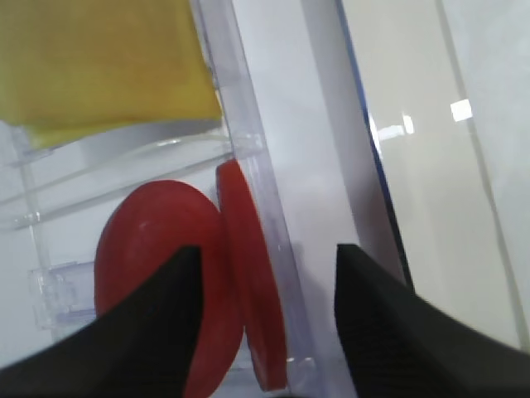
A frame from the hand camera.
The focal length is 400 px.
Determine the left-right offset of the tomato slices from the fingertips. Looks like 4.0 cm to the left.
Determine the left-right offset of the cheese from the fingertips. Looks like 6.3 cm to the left.
Does the TCP fall short of the tomato slices after 9.1 cm along its heading? no
How far forward, along the gripper's axis, is the cheese from the tips of the jaws? 5.7 cm ahead.
